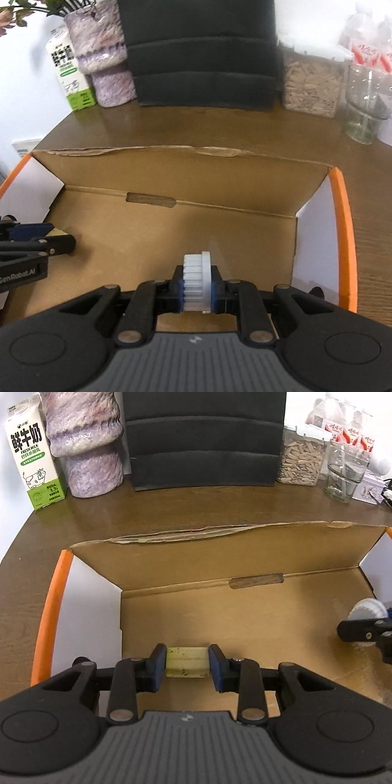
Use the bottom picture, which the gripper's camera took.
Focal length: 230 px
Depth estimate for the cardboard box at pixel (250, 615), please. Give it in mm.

Approx. 201 mm

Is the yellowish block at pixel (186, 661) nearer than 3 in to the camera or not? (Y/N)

N

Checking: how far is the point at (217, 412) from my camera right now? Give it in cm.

Approx. 26.9 cm

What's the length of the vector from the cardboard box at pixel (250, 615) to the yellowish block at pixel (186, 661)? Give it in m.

Approx. 0.081 m

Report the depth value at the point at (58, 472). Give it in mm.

Approx. 329 mm

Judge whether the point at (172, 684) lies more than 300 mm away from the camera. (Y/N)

N

